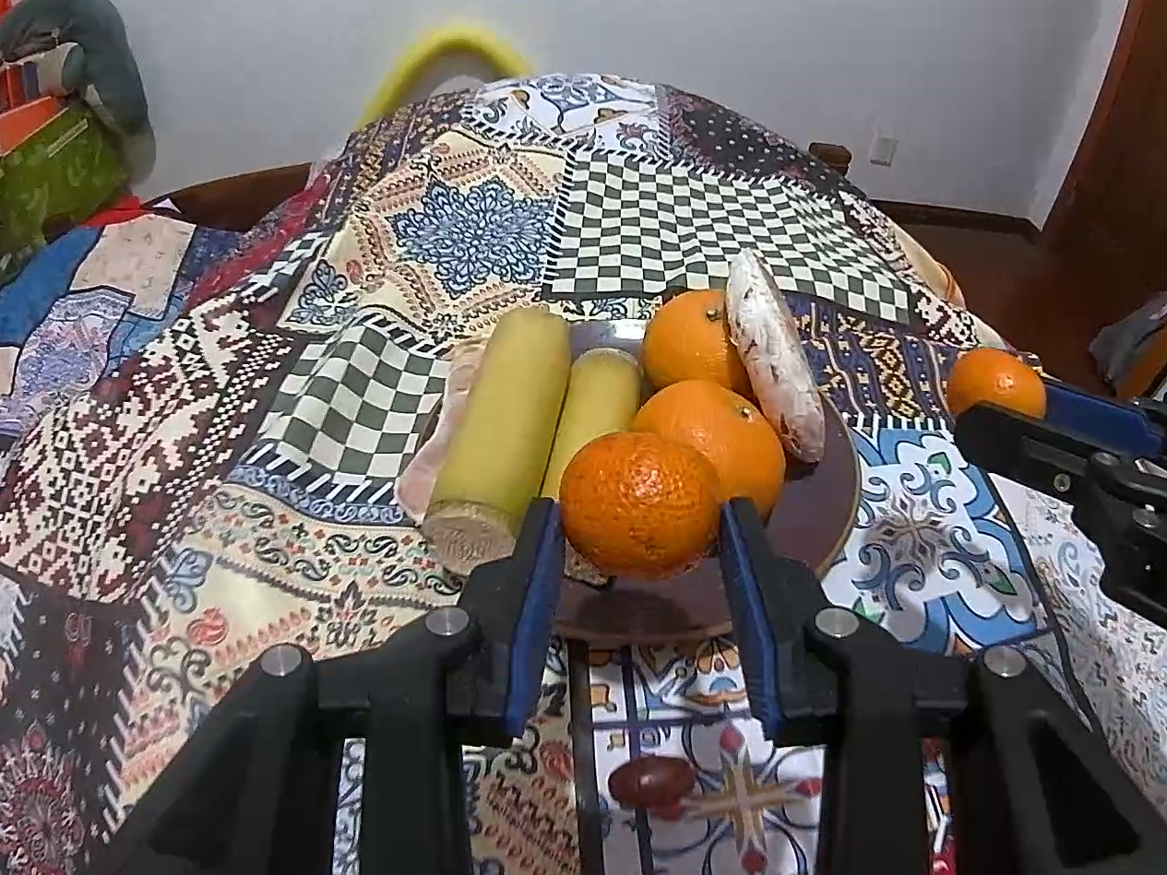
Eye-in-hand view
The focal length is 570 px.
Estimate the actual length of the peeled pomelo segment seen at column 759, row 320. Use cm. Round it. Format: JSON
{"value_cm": 9}
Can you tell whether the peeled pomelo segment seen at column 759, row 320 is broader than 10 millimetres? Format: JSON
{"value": true}
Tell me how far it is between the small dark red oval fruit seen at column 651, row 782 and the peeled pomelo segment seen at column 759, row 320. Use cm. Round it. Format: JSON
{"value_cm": 18}
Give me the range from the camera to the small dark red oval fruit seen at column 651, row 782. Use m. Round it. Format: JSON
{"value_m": 0.14}
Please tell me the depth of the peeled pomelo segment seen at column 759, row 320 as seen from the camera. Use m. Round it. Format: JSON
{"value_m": 0.22}
